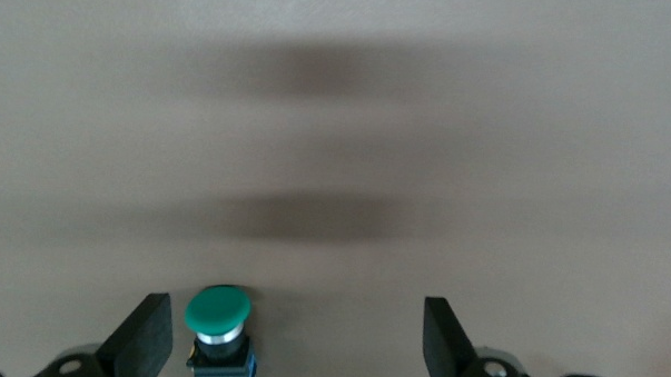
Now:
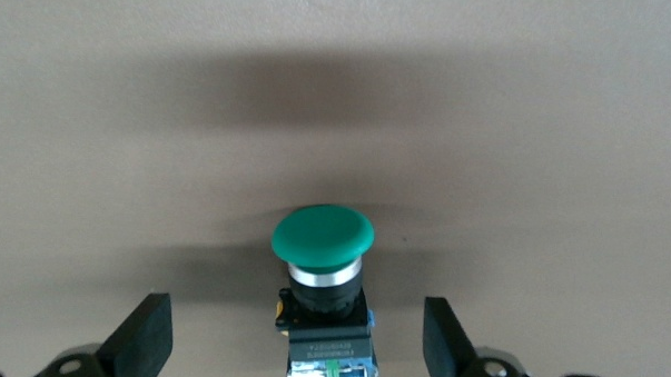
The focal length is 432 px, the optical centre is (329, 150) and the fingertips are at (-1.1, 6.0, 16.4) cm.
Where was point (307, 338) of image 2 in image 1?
[206, 373]
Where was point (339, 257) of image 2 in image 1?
[226, 326]
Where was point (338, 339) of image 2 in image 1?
[225, 375]
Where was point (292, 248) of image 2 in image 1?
[196, 321]
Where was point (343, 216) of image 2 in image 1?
[233, 298]
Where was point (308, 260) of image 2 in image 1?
[207, 328]
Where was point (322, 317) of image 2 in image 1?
[215, 361]
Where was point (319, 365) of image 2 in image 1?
out of view
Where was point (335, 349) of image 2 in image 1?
out of view
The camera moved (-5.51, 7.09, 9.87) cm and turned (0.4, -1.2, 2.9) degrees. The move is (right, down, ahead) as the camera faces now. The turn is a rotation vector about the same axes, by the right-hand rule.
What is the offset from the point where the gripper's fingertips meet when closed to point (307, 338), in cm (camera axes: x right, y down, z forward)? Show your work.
In image 1: (206, 373)
Lens distortion: small
Without the rotation = (206, 373) rotated by (-0.4, 1.2, -2.9) degrees = (227, 381)
Shift in x = 227 − 307 = -80 px
Pixels from centre = 227 − 329 = -102 px
Depth = (focal length × move right − pixels from centre × move ahead) ÷ shift = (432 × (-5.51) − (-102) × 9.87) ÷ (-80) = (-2380.32 − (-1006.74)) ÷ (-80) = -1373.58 ÷ (-80) = 17.2 cm
Right of the camera = (x − centre x) × depth ÷ focal length = (307 − 329) × 17.2 ÷ 432 = -0.9 cm
Down from the camera = (y − centre y) × depth ÷ focal length = (338 − 150) × 17.2 ÷ 432 = 7.5 cm
Offset = (right, down, depth) − fingertips = (-0.9, 7.5, 17.2) − (-1.1, 6.0, 16.4) = (0.2, 1.5, 0.8) cm
Between the fingers? maybe
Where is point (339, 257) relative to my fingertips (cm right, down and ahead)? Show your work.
In image 1: (226, 326)
Lens distortion: small
Without the rotation = (226, 326) rotated by (-0.4, 1.2, -2.9) degrees = (244, 333)
Shift in x = 244 − 339 = -95 px
Pixels from centre = 244 − 329 = -85 px
Depth = (focal length × move right − pixels from centre × move ahead) ÷ shift = (432 × (-5.51) − (-85) × 9.87) ÷ (-95) = (-2380.32 − (-838.95)) ÷ (-95) = -1541.37 ÷ (-95) = 16.2 cm
Right of the camera = (x − centre x) × depth ÷ focal length = (339 − 329) × 16.2 ÷ 432 = 0.4 cm
Down from the camera = (y − centre y) × depth ÷ focal length = (257 − 150) × 16.2 ÷ 432 = 4.0 cm
Offset = (right, down, depth) − fingertips = (0.4, 4.0, 16.2) − (-1.1, 6.0, 16.4) = (1.5, -2.0, -0.2) cm
Between the fingers? no
